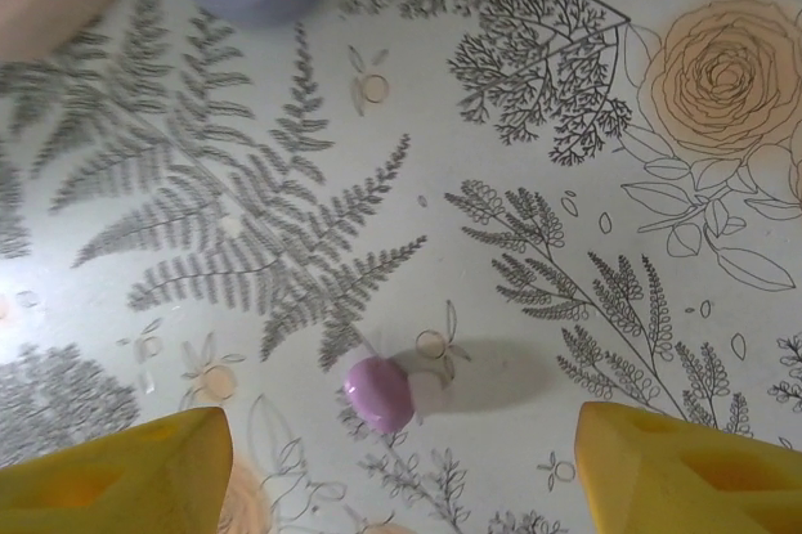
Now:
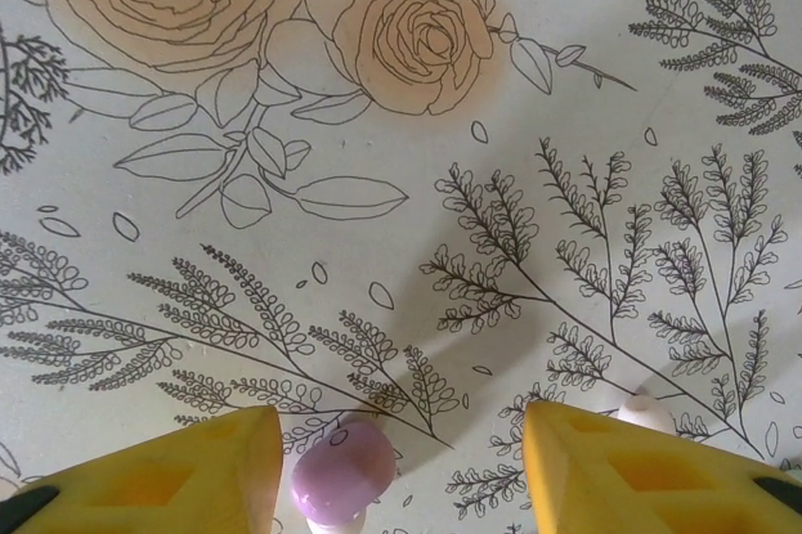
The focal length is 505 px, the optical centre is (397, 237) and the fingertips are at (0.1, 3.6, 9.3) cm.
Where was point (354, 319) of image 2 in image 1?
[711, 353]
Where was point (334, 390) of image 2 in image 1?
[668, 396]
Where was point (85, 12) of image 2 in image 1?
[657, 98]
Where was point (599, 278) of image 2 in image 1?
out of view
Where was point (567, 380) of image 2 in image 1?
out of view
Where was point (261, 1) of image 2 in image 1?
[763, 128]
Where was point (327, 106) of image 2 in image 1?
[771, 205]
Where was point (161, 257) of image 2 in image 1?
[614, 251]
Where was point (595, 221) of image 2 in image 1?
out of view
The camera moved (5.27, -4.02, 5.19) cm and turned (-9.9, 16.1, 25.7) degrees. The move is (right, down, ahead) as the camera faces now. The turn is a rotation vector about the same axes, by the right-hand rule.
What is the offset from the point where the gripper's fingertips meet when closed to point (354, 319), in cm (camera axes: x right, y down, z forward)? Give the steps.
Same point in image 1: (711, 353)
Lens distortion: small
With the camera's turn undone = (711, 353) rotated by (9.9, -16.1, -25.7) degrees = (541, 158)
Shift in x = 541 − 354 = 187 px
Pixels from centre = 541 − 397 = 144 px
Depth = (focal length × move right − pixels from centre × move ahead) ÷ shift = (505 × 5.27 − 144 × 5.19) ÷ 187 = (2661.35 − 747.36) ÷ 187 = 1913.99 ÷ 187 = 10.2 cm
Right of the camera = (x − centre x) × depth ÷ focal length = (354 − 397) × 10.2 ÷ 505 = -0.9 cm
Down from the camera = (y − centre y) × depth ÷ focal length = (319 − 237) × 10.2 ÷ 505 = 1.7 cm
Offset = (right, down, depth) − fingertips = (-0.9, 1.7, 10.2) − (0.1, 3.6, 9.3) = (-1.0, -1.9, 0.9) cm
Between the fingers? no
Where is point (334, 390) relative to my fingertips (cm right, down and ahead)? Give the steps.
Same point in image 1: (668, 396)
Lens distortion: small
With the camera's turn undone = (668, 396) rotated by (9.9, -16.1, -25.7) degrees = (523, 209)
Shift in x = 523 − 334 = 189 px
Pixels from centre = 523 − 397 = 126 px
Depth = (focal length × move right − pixels from centre × move ahead) ÷ shift = (505 × 5.27 − 126 × 5.19) ÷ 189 = (2661.35 − 653.94) ÷ 189 = 2007.41 ÷ 189 = 10.6 cm
Right of the camera = (x − centre x) × depth ÷ focal length = (334 − 397) × 10.6 ÷ 505 = -1.3 cm
Down from the camera = (y − centre y) × depth ÷ focal length = (390 − 237) × 10.6 ÷ 505 = 3.2 cm
Offset = (right, down, depth) − fingertips = (-1.3, 3.2, 10.6) − (0.1, 3.6, 9.3) = (-1.4, -0.4, 1.3) cm
Between the fingers? maybe
